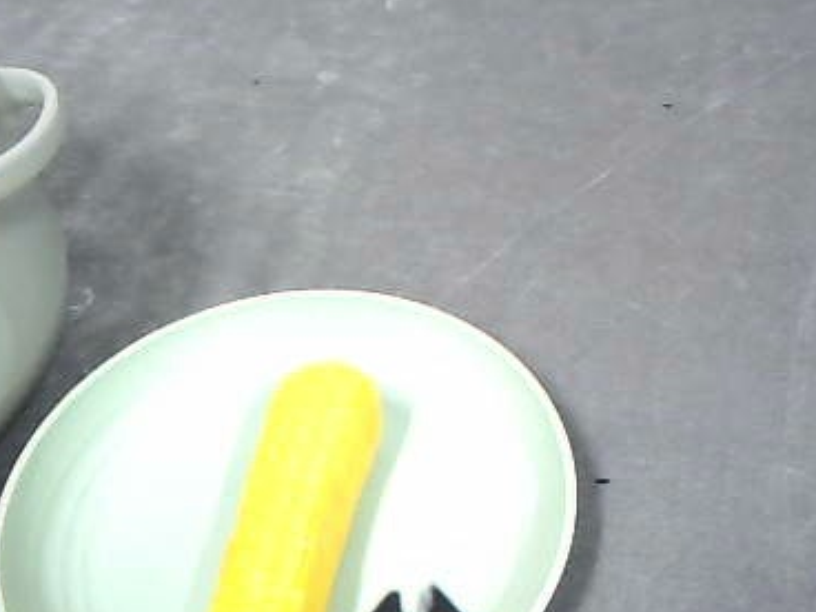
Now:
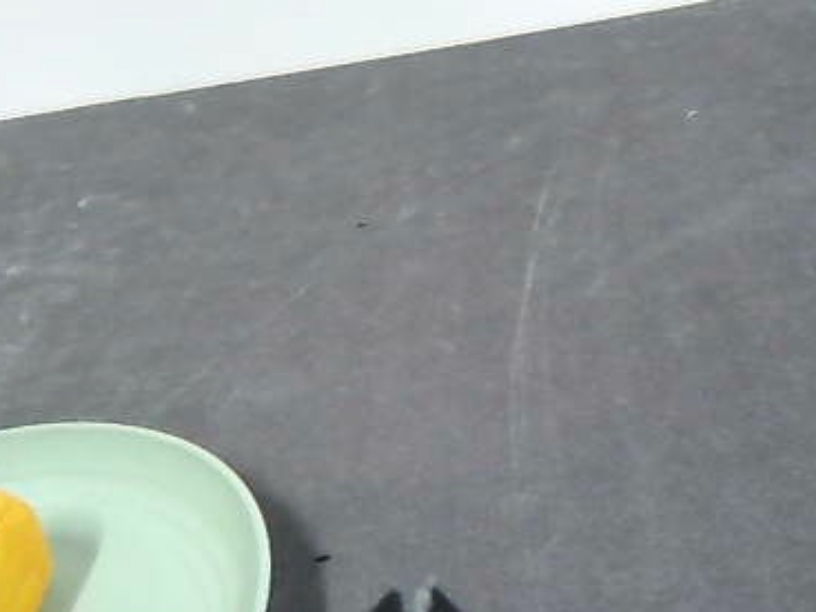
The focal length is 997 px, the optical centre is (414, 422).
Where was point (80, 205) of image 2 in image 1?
[388, 6]
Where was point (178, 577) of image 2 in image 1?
[482, 469]
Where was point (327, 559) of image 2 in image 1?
[606, 483]
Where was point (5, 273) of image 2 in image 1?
[318, 79]
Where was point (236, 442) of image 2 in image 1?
[531, 337]
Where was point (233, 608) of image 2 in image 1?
[532, 517]
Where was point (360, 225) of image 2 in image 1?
[667, 105]
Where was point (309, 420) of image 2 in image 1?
[600, 331]
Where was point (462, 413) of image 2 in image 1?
[745, 363]
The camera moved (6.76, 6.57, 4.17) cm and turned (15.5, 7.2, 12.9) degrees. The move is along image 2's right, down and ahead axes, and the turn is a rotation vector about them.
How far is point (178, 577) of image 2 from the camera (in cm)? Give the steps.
In image 1: (482, 469)
Lens distortion: small
With the camera's turn undone = (482, 469) rotated by (-15.5, -7.2, -12.9) degrees = (398, 744)
Disparity in x = 398 - 178 = 220 px
Pixels from centre = 398 - 414 = -16 px
Depth = (focal length · move right - pixels from centre · move ahead) / disparity = (997 · 6.76 - (-16) · 4.17) / 220 = (6739.72 - (-66.72)) / 220 = 6806.44 / 220 = 30.9 cm
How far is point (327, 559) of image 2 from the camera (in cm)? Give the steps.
In image 1: (606, 483)
Lens distortion: small
With the camera's turn undone = (606, 483) rotated by (-15.5, -7.2, -12.9) degrees = (525, 727)
Disparity in x = 525 - 327 = 198 px
Pixels from centre = 525 - 414 = 111 px
Depth = (focal length · move right - pixels from centre · move ahead) / disparity = (997 · 6.76 - 111 · 4.17) / 198 = (6739.72 - 462.87) / 198 = 6276.85 / 198 = 31.7 cm
